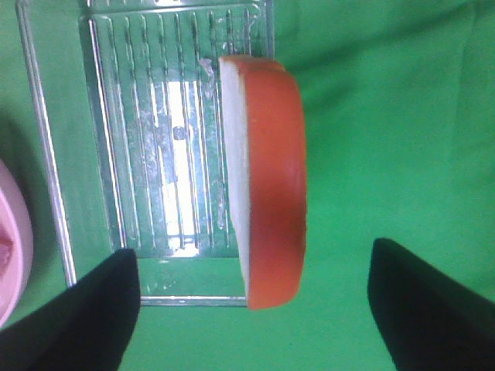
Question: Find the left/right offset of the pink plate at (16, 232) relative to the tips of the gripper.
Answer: 150 millimetres to the left

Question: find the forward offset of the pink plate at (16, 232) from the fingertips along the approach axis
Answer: 129 millimetres

